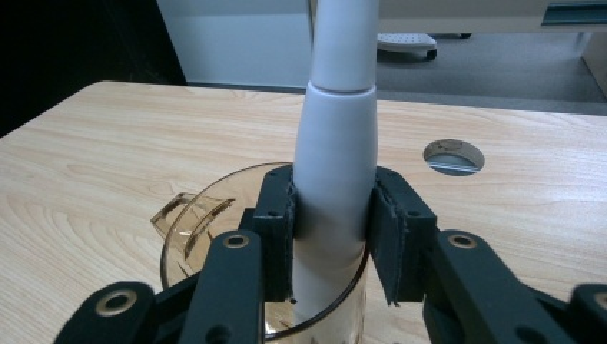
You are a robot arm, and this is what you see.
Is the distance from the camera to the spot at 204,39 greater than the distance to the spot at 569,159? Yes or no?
Yes
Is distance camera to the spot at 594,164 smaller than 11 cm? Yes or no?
No
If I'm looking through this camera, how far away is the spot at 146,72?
That's 138 cm.
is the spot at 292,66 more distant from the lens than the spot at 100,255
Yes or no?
Yes
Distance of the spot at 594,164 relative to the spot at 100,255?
Around 40 cm, point to point.
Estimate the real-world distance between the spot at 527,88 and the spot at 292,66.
Close to 100 cm.
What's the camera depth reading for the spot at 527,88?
129 cm or so.
